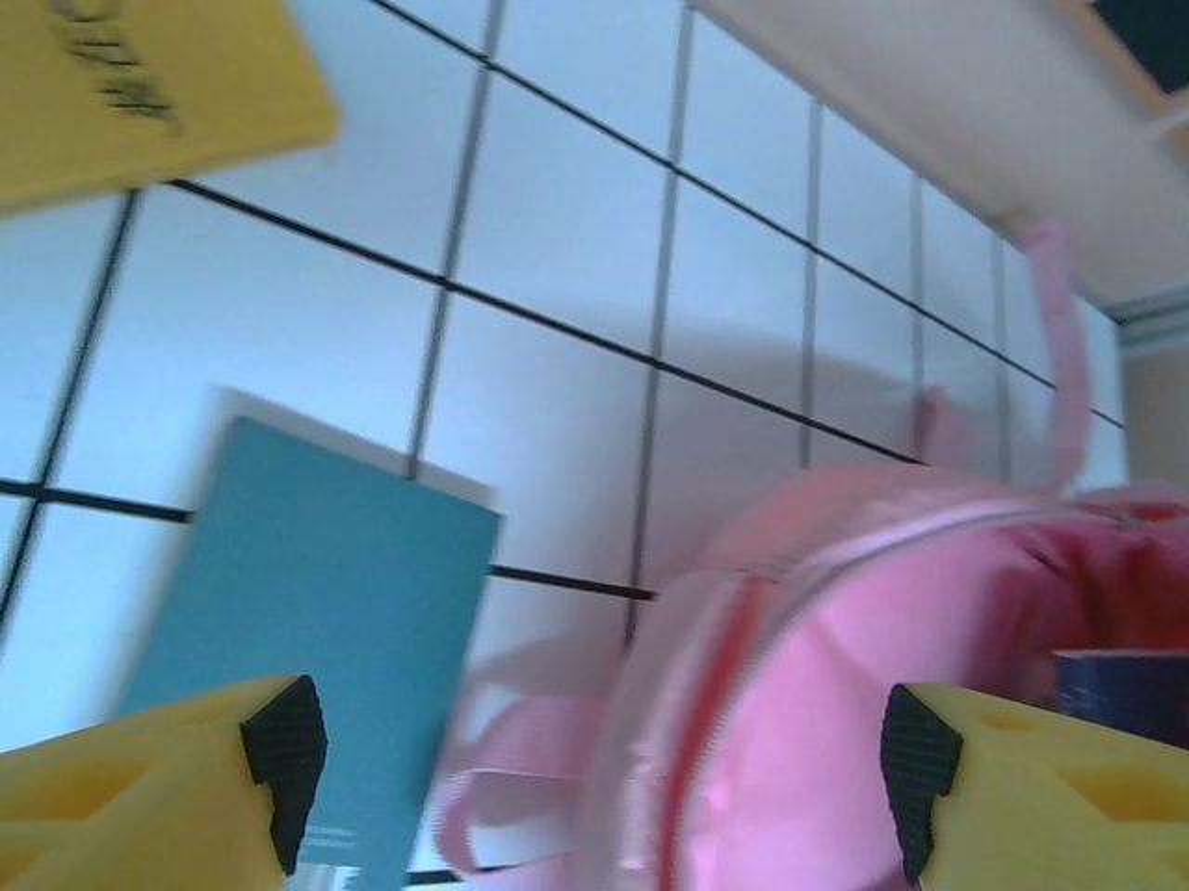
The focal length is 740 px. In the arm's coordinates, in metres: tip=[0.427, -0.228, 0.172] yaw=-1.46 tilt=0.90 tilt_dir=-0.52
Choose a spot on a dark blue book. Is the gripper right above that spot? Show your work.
Dark blue book: at (327, 567)
Going straight down, the gripper lands at: (295, 660)
Offset right in the picture ≈ 0.007 m
Offset up in the picture ≈ 0.026 m
Picture right, in the arm's axes = (cos(yaw), sin(yaw)) = (cos(-1.46), sin(-1.46)) = (0.111, -0.994)
Picture up, in the arm's axes = (-sin(yaw), cos(yaw)) = (0.994, 0.111)
Move = offset right * picture right + offset up * picture up = 0.007 * (0.111, -0.994) + 0.026 * (0.994, 0.111) = (0.027, -0.004) m
Goal = tip + move = (0.427, -0.228) + (0.027, -0.004) = (0.454, -0.232) m
Length of the move = sqrt(0.027^2 + (-0.004)^2) = 0.027 m
Lined up (within 0.02 m)? 0.027 >= 0.02, so no
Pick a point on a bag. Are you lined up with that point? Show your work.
Bag: at (712, 750)
Going straight down, the gripper lands at: (295, 660)
Offset right in the picture ≈ 0.086 m
Offset up in the picture ≈ -0.022 m
Picture right, in the arm's axes = (cos(yaw), sin(yaw)) = (cos(-1.46), sin(-1.46)) = (0.111, -0.994)
Picture up, in the arm's axes = (-sin(yaw), cos(yaw)) = (0.994, 0.111)
Move = offset right * picture right + offset up * picture up = 0.086 * (0.111, -0.994) + (-0.022) * (0.994, 0.111) = (-0.012, -0.088) m
Goal = tip + move = (0.427, -0.228) + (-0.012, -0.088) = (0.415, -0.316) m
Length of the move = sqrt((-0.012)^2 + (-0.088)^2) = 0.089 m
Lined up (within 0.02 m)? 0.089 >= 0.02, so no
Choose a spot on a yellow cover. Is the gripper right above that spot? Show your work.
Yellow cover: at (125, 93)
Going straight down, the gripper lands at: (295, 660)
Offset right in the picture ≈ -0.061 m
Offset up in the picture ≈ 0.158 m
Picture right, in the arm's axes = (cos(yaw), sin(yaw)) = (cos(-1.46), sin(-1.46)) = (0.111, -0.994)
Picture up, in the arm's axes = (-sin(yaw), cos(yaw)) = (0.994, 0.111)
Move = offset right * picture right + offset up * picture up = -0.061 * (0.111, -0.994) + 0.158 * (0.994, 0.111) = (0.150, 0.078) m
Goal = tip + move = (0.427, -0.228) + (0.150, 0.078) = (0.577, -0.150) m
Length of the move = sqrt(0.150^2 + 0.078^2) = 0.169 m
Lined up (within 0.02 m)? 0.169 >= 0.02, so no
